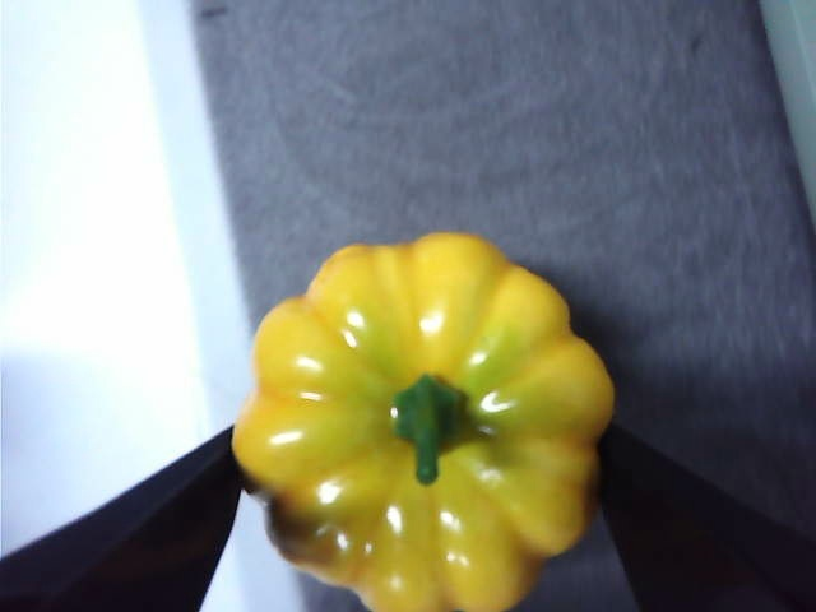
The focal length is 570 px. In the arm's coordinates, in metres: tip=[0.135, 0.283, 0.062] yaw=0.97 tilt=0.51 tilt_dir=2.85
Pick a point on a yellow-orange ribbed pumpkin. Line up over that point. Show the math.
Yellow-orange ribbed pumpkin: at (421, 422)
Spot straight below the gripper: (422, 442)
Offset right in the image ~ 0.003 m
Offset up in the image ~ 0.006 m
Image right, in the arm's axes = (cos(yaw), sin(yaw)) = (cos(0.97), sin(0.97)) = (0.565, 0.825)
Image up, in the arm's axes = (-sin(yaw), cos(yaw)) = (-0.825, 0.565)
Move = offset right * image right + offset up * image up = 0.003 * (0.565, 0.825) + 0.006 * (-0.825, 0.565) = (-0.003, 0.006) m
New position = tip + move = (0.135, 0.283) + (-0.003, 0.006) = (0.132, 0.289) m
Distance to move = sqrt((-0.003)**2 + 0.006**2) = 0.007 m
Lined up already (within 0.02 m)? 0.007 < 0.02, so yes
